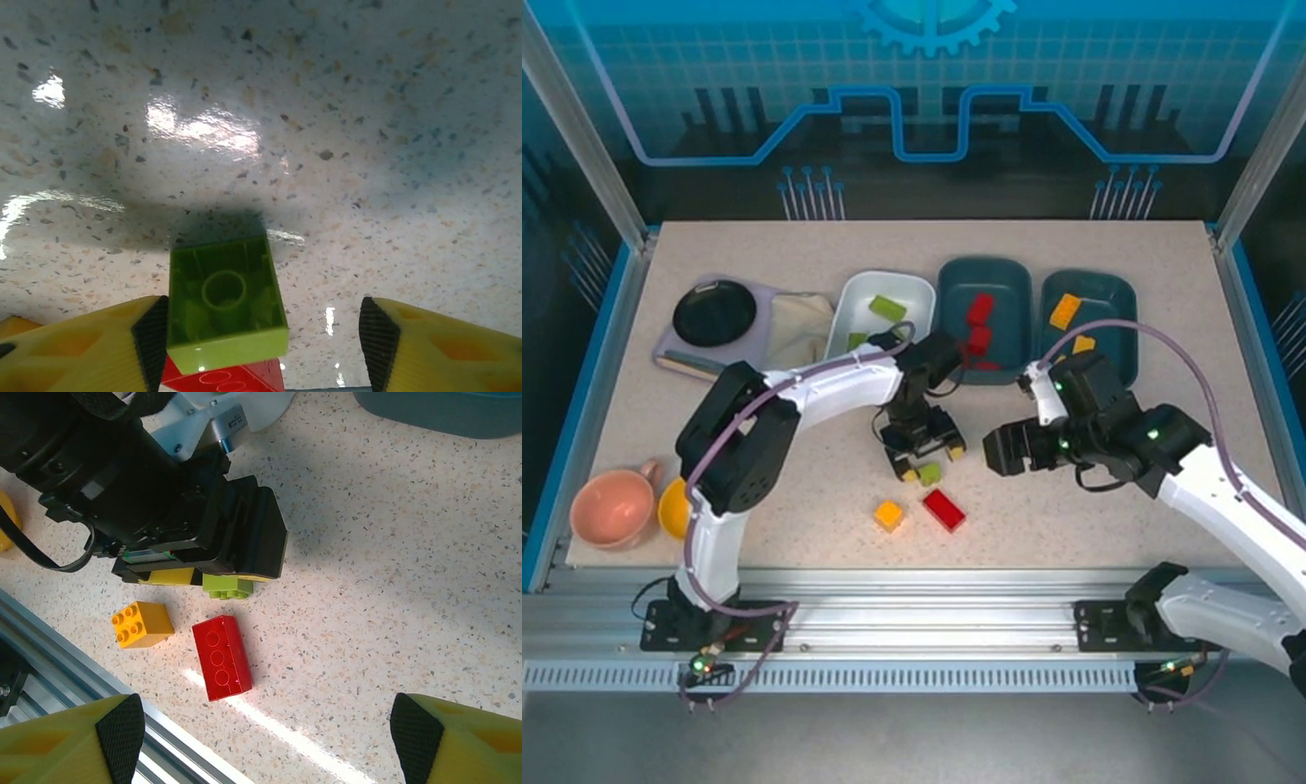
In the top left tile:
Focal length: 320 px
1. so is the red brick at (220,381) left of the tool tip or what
yes
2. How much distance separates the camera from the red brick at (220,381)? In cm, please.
12.8 cm
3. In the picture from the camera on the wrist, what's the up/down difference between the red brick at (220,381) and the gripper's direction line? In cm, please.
5.3 cm down
